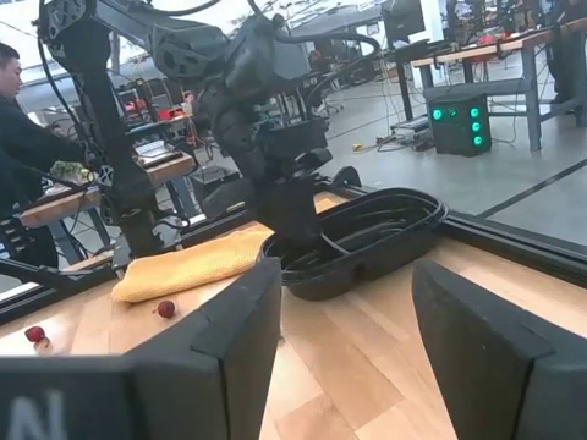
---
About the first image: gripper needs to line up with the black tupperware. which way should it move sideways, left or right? Right
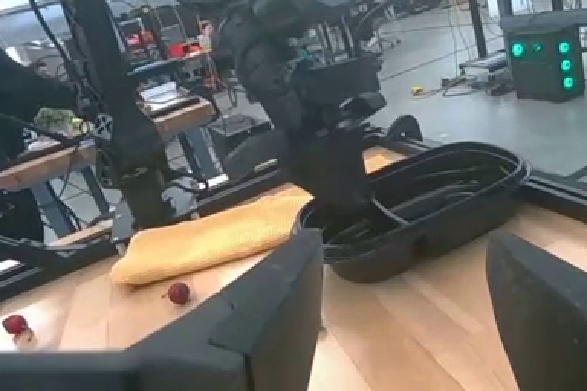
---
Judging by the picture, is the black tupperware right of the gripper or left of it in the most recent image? Right
